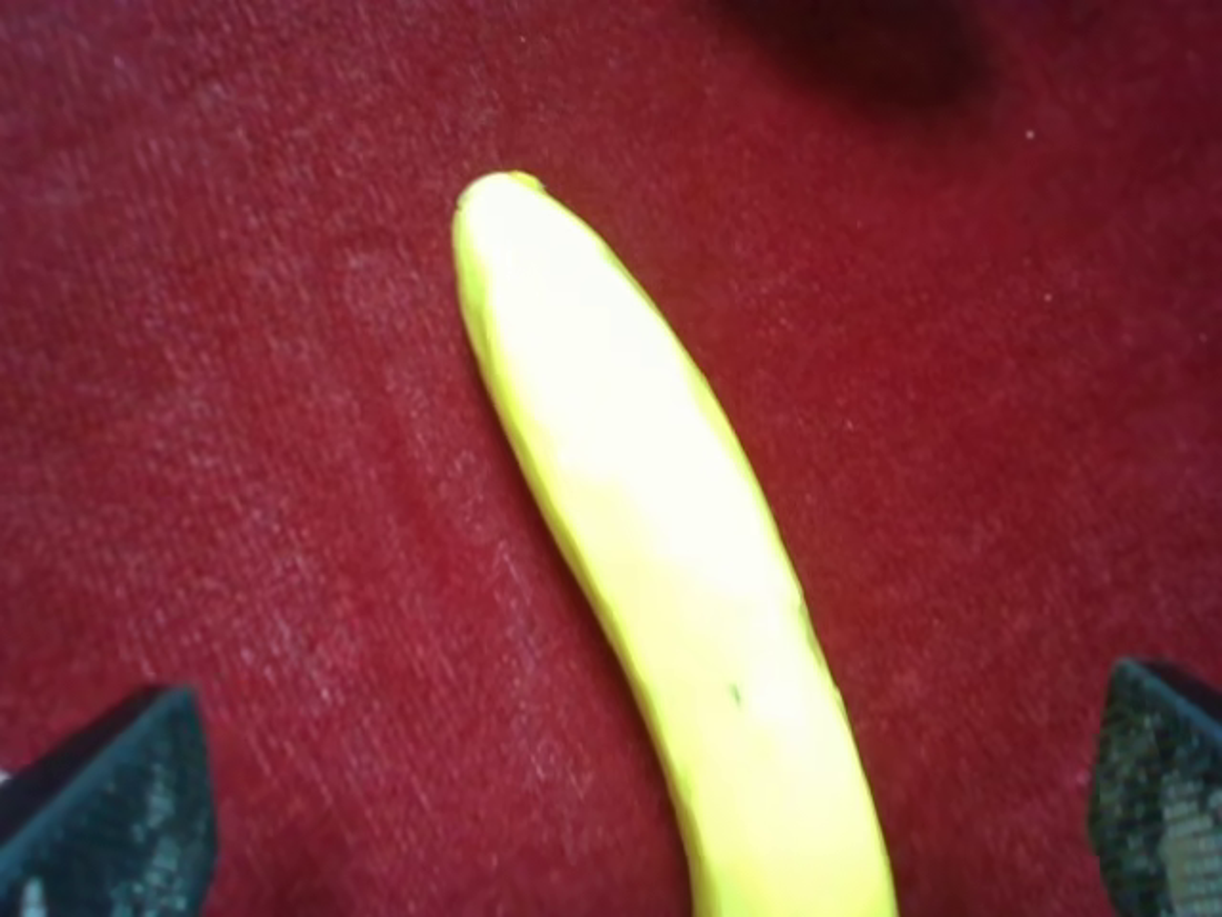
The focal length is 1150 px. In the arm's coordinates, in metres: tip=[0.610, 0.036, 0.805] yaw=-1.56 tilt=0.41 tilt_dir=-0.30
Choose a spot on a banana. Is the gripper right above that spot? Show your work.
Banana: at (650, 554)
Spot straight below the gripper: (570, 637)
Gap right in the picture: about 0.008 m
Gap up in the picture: about 0.018 m
Picture right, in the arm's axes = (cos(yaw), sin(yaw)) = (cos(-1.56), sin(-1.56)) = (0.011, -1.000)
Picture up, in the arm's axes = (-sin(yaw), cos(yaw)) = (1.000, 0.011)
Move = gap right * picture right + gap up * picture up = 0.008 * (0.011, -1.000) + 0.018 * (1.000, 0.011) = (0.018, -0.008) m
Goal = tip + move = (0.610, 0.036) + (0.018, -0.008) = (0.628, 0.028) m
Length of the move = sqrt(0.018^2 + (-0.008)^2) = 0.01970 m
Lined up (within 0.02 m)? 0.01970 < 0.02, so yes
